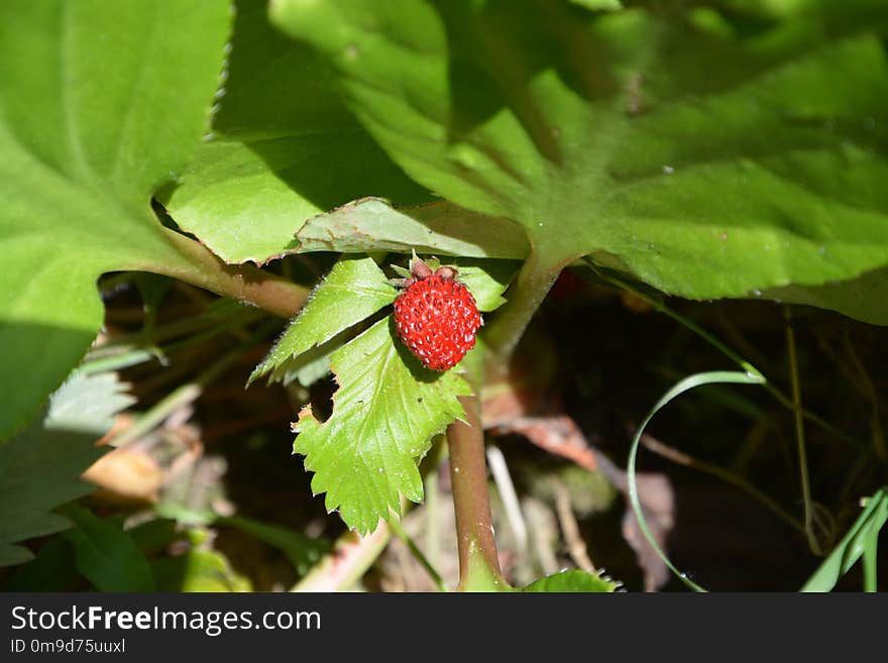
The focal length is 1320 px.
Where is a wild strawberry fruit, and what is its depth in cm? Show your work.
Pixel: (436, 316)
Endpoints: (417, 257), (449, 367)
Size in pixels = √((449 − 417)² + (367 − 257)²) = 115 px
Actual size ≈ 1.4 cm
Depth = focal length × actual size ÷ size in pixels = 1320 × 1.4 ÷ 115 = 16.1 cm
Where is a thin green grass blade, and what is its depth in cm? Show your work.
Pixel: (637, 443)
Endpoints: (647, 538), (705, 372)
Size in pixels = √((705 − 647)² + (538 − 372)²) = 176 px
Actual size ≈ 2.3 cm
Depth = focal length × actual size ÷ size in pixels = 1320 × 2.3 ÷ 176 = 17.2 cm
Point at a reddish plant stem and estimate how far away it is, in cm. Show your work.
Pixel: (471, 492)
Endpoints: (463, 398), (465, 585)
Size in pixels = √((465 − 463)² + (585 − 398)²) = 187 px
Actual size ≈ 2.6 cm
Depth = focal length × actual size ÷ size in pixels = 1320 × 2.6 ÷ 187 = 18.4 cm
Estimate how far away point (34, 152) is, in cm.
15.3
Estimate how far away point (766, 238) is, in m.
0.145
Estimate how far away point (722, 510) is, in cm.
21.8
